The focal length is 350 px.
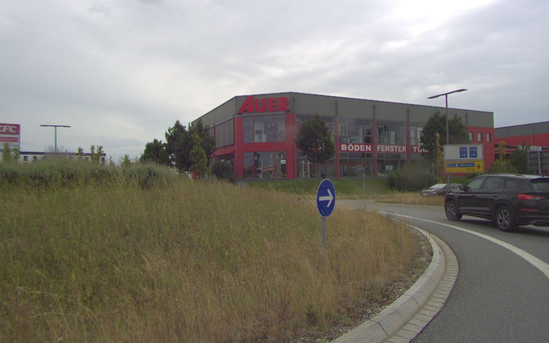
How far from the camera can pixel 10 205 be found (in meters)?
5.87

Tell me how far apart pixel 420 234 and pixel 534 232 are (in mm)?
3762

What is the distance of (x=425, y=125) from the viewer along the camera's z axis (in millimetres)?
49489

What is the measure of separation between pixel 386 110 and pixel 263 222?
160ft

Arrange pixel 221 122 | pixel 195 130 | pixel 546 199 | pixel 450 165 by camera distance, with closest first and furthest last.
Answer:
pixel 546 199, pixel 450 165, pixel 195 130, pixel 221 122

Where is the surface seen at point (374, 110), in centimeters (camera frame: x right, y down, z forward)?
(1437, -842, 5143)

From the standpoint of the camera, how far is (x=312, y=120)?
38718mm

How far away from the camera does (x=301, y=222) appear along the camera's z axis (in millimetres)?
8601

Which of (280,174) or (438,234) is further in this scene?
(280,174)

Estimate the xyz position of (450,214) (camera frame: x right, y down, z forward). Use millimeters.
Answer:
(6463, 1494, 13414)

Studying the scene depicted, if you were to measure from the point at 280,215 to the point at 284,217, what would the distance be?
8.0 inches

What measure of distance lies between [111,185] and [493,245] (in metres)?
9.16

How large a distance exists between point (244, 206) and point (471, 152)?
18.0m

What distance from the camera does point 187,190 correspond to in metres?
10.3

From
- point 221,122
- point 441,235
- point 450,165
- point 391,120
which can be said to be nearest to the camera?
point 441,235

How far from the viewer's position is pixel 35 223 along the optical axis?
5.37m

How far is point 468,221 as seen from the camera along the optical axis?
12107mm

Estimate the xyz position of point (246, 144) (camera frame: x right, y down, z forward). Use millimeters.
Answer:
(-3694, -3375, 45675)

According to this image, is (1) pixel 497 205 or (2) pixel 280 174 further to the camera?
(2) pixel 280 174

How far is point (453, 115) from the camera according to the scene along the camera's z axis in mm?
48649

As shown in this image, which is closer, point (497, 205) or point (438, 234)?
point (438, 234)

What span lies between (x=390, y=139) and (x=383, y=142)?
2.37 meters

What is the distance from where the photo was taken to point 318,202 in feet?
19.0
